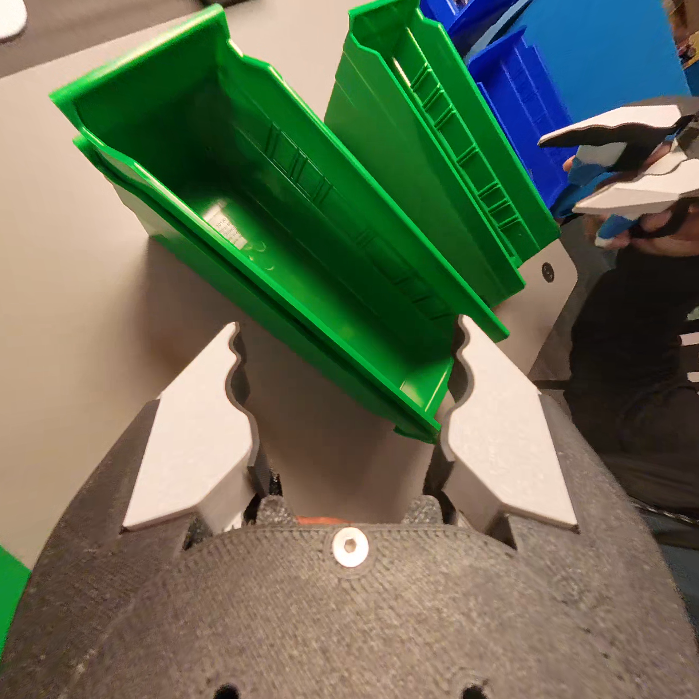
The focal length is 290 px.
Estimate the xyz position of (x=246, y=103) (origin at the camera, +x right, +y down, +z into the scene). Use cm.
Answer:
(-6.7, -16.1, 19.2)

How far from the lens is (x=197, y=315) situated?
0.837ft

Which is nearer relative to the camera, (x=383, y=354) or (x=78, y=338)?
(x=78, y=338)

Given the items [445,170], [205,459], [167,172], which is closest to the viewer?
[205,459]

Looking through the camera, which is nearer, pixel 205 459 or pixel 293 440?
pixel 205 459

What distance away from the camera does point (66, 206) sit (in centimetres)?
22.3

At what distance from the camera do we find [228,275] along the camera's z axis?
0.19m

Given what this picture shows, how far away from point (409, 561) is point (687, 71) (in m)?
1.10

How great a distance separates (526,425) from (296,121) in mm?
211

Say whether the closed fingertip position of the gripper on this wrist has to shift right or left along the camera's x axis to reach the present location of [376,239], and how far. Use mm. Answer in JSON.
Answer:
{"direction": "right", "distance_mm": 21}

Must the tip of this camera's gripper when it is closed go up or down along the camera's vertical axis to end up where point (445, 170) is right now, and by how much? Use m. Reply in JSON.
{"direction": "up", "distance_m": 0.149}

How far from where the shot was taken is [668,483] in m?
0.39

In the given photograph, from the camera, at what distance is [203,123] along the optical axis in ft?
0.68

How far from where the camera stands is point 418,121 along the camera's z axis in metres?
0.26

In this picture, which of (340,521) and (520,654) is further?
(340,521)

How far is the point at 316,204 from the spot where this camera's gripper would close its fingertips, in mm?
127

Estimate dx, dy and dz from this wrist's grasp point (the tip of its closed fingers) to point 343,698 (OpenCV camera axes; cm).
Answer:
(-0.1, 6.0, -11.6)

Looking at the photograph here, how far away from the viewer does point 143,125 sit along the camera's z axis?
0.17 metres

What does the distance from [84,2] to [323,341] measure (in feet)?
1.15

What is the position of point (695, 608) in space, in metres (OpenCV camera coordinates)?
(0.378, 0.283, 0.320)

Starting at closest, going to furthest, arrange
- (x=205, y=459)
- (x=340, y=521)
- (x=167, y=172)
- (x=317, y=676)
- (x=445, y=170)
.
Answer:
(x=317, y=676) < (x=205, y=459) < (x=167, y=172) < (x=445, y=170) < (x=340, y=521)

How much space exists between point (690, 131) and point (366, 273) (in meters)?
0.28

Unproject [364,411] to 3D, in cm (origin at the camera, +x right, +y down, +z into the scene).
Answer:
(1.6, 6.7, 31.6)

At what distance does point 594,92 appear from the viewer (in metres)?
0.54

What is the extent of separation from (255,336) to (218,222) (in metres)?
0.10

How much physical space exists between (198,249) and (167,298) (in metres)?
0.11

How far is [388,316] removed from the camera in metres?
0.30
